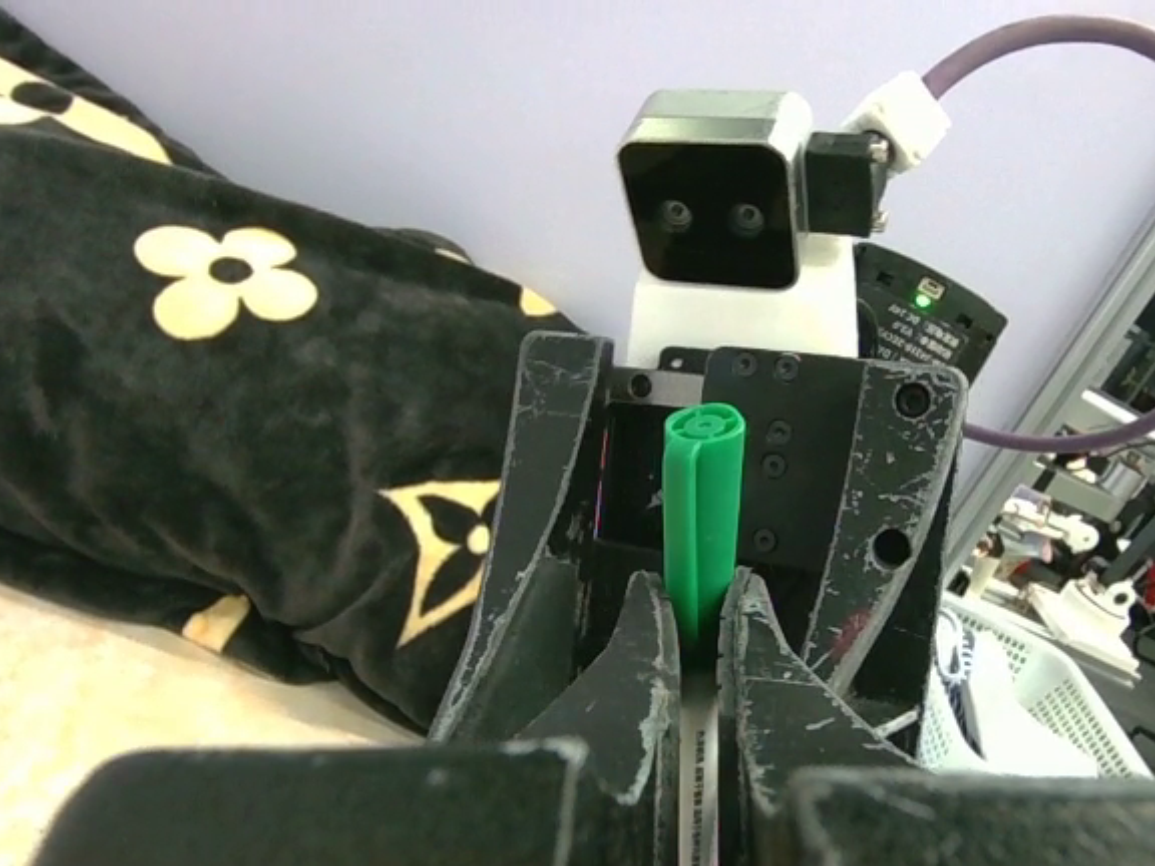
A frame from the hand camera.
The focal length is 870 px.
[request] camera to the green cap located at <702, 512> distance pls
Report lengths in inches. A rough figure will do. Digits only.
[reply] 5
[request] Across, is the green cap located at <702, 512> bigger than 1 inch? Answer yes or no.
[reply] no
